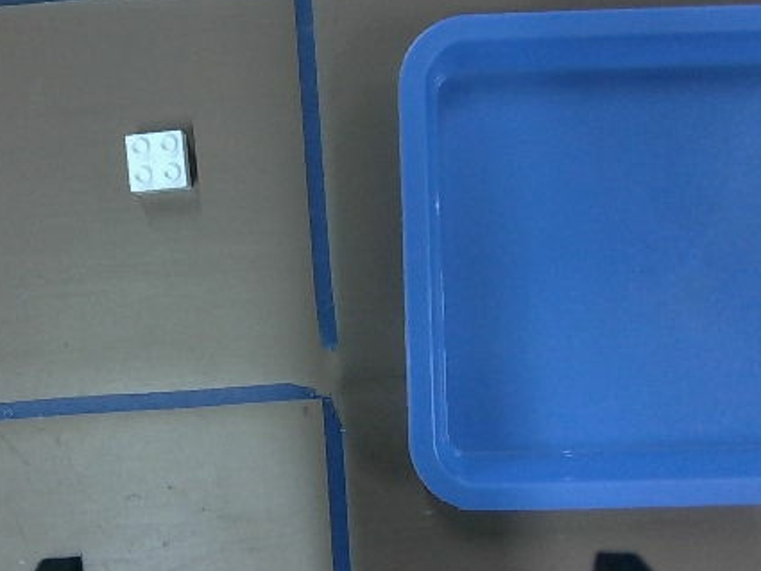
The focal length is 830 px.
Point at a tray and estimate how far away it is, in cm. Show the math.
Location: (625, 174)
Edge pixels: (621, 11), (635, 505)
Span in pixels = √((635 − 621)² + (505 − 11)²) = 494 px
True span ≈ 26.5 cm
Distance from the camera = focal length × true span ÷ span in pixels = 830 × 26.5 ÷ 494 = 44.5 cm
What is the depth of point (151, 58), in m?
0.484
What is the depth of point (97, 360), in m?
0.485
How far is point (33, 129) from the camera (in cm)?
48.6
